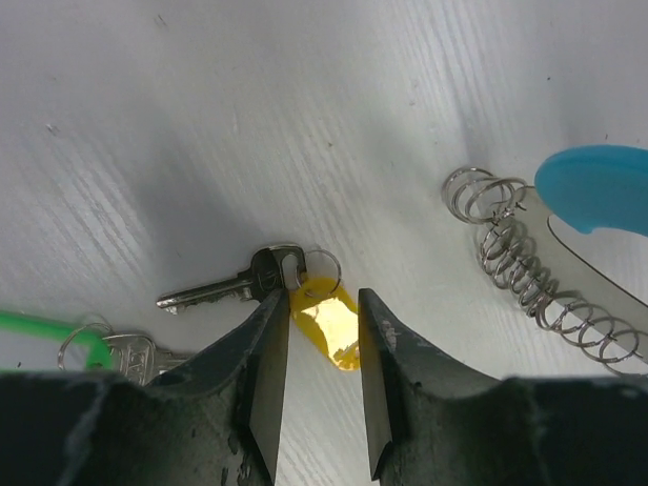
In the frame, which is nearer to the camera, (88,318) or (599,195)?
(599,195)

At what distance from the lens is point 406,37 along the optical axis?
0.139 metres

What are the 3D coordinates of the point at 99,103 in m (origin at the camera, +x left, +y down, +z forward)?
(0.064, -0.040, 0.117)

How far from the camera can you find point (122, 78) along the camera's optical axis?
117mm

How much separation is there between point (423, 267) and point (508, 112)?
0.070 meters

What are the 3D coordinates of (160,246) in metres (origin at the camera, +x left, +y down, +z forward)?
(0.053, 0.001, 0.132)

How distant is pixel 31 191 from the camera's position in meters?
0.117

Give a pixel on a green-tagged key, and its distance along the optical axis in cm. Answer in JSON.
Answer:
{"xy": [127, 353], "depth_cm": 13.7}

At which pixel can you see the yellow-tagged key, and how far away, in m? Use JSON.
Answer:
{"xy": [327, 323], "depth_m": 0.155}

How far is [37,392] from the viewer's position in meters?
0.033

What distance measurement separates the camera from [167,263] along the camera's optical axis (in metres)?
0.135

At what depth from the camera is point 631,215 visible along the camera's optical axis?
0.305ft

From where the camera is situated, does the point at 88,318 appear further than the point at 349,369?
No

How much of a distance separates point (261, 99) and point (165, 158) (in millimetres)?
35

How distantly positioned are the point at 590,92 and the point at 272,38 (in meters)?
0.136

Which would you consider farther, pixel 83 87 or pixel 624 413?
pixel 83 87

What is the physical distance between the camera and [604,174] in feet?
0.304

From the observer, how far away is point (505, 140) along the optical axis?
0.163m

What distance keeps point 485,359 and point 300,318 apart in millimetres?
99
